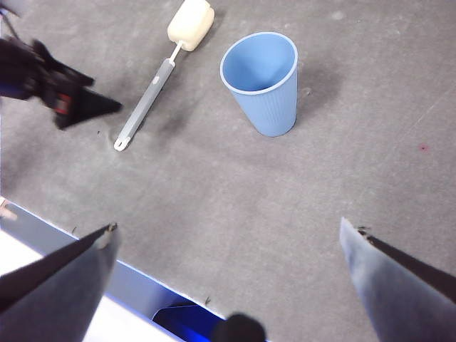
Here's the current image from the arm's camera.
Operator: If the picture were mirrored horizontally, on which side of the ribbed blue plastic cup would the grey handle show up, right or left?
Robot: right
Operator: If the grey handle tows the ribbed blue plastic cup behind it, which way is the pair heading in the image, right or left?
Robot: left
